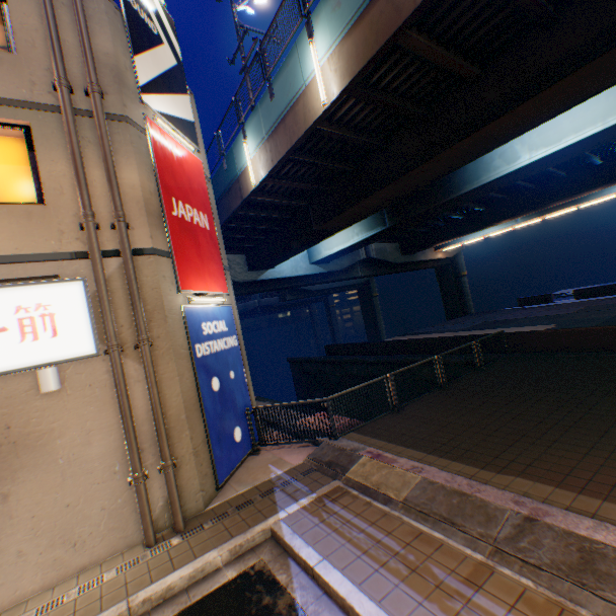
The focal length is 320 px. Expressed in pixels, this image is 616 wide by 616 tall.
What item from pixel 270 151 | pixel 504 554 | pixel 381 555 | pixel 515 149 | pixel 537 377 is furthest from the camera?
pixel 515 149

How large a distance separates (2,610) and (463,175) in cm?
1927

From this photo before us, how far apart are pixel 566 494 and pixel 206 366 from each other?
7.33 metres

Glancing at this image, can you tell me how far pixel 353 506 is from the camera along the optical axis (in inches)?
238

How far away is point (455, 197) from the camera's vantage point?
51.6 ft

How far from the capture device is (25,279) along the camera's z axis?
5.98 meters

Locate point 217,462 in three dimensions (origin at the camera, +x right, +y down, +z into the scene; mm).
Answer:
(-2164, 3683, 7672)

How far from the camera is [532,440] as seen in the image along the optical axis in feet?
22.2

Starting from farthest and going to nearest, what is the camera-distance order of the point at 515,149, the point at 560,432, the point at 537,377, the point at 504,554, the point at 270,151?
the point at 515,149, the point at 270,151, the point at 537,377, the point at 560,432, the point at 504,554

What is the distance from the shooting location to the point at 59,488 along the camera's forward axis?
5.72 meters

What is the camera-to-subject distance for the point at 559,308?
26.4 meters

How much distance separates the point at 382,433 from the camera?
869cm

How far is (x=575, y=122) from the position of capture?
11681mm

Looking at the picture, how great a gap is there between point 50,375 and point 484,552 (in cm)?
728

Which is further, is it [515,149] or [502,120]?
[515,149]

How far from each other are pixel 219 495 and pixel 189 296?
4785 mm

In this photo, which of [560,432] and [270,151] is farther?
[270,151]

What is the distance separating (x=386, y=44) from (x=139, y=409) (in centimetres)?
962

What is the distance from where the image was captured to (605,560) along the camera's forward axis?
377 centimetres

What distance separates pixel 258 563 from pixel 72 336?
16.9 ft

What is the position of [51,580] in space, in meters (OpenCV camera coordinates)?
(-4.43, 4.69, 5.51)

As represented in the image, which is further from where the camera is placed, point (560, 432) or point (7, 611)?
point (560, 432)

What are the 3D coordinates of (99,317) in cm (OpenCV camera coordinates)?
(-414, 20, 640)
